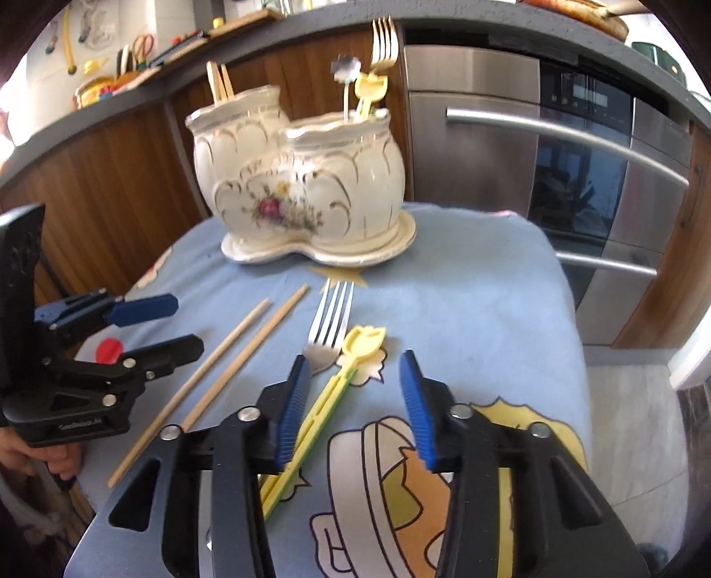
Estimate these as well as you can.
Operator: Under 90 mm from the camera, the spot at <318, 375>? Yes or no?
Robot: no
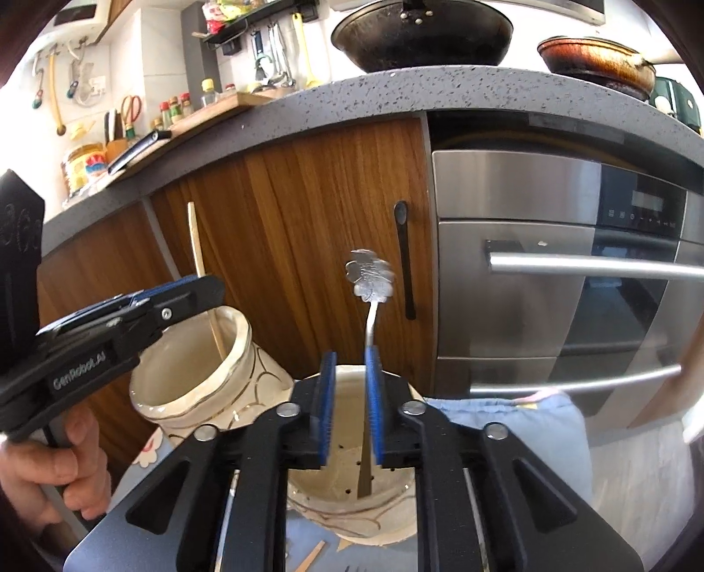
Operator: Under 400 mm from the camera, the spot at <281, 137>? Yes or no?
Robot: yes
